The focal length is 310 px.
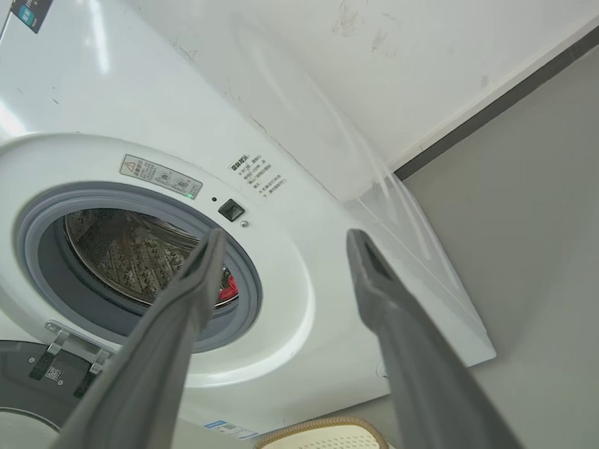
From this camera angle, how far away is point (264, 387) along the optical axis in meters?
0.56

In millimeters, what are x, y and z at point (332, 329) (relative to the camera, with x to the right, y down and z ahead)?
(45, 149, 442)

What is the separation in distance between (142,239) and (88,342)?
0.33m

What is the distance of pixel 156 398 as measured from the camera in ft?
0.20

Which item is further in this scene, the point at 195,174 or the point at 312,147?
the point at 312,147

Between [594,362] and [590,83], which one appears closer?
[594,362]

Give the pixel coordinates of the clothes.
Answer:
(228, 288)

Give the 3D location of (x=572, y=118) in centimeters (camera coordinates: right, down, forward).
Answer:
(58.7, -22.8, 67.2)

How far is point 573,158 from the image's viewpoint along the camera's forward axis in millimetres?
619

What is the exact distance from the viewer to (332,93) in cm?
82.3

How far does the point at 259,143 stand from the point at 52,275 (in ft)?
1.32

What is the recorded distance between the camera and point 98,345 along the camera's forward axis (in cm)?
52.5

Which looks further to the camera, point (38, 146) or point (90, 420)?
point (38, 146)

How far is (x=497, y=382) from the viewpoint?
19.23 inches

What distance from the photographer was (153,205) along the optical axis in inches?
13.19

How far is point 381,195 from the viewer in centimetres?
52.0

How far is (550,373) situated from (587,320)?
0.09m

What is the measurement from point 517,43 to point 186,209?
2.841 feet
